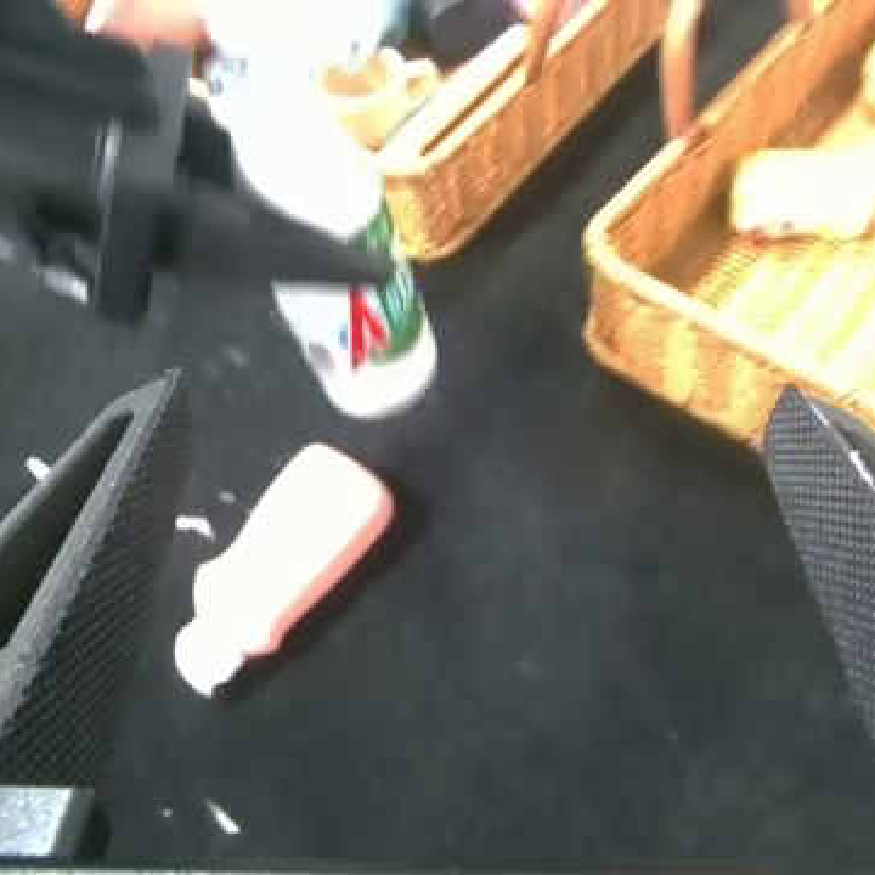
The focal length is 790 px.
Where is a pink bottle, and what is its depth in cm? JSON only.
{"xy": [319, 518], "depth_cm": 35.1}
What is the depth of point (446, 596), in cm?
34.9
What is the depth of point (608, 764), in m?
0.302
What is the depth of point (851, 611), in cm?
10.2
